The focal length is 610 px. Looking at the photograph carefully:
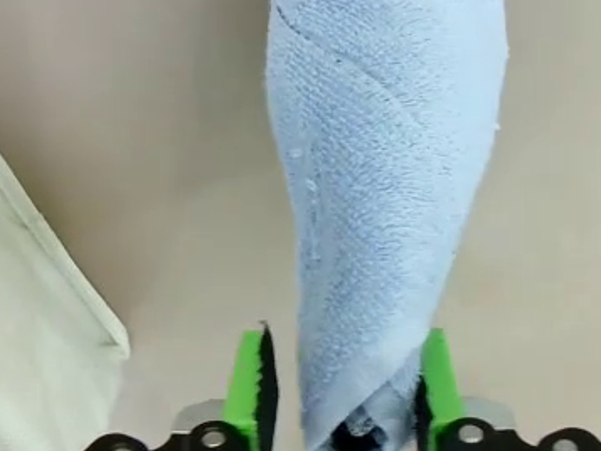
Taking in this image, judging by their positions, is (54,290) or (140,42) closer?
(140,42)

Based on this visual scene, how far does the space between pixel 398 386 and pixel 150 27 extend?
0.20 meters

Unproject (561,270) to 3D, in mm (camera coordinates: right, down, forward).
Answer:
(155, 28, 344)

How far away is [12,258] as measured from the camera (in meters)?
0.27

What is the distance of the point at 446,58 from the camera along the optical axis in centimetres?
12.7

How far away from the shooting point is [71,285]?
12.29 inches

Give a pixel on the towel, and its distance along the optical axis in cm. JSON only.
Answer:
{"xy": [382, 106], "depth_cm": 12.5}

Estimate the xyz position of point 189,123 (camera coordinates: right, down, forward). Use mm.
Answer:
(-53, -48, 285)

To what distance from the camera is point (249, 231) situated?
1.044 feet

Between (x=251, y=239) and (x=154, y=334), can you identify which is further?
(x=154, y=334)

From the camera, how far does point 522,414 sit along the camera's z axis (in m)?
0.41

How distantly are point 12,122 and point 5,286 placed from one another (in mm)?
82

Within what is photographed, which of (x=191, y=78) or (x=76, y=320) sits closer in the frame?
(x=191, y=78)

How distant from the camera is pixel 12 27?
0.835 ft

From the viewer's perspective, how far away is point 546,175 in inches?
12.18

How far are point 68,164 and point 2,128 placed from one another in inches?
1.53

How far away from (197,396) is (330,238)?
0.929 feet

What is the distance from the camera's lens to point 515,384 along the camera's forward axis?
39.4cm
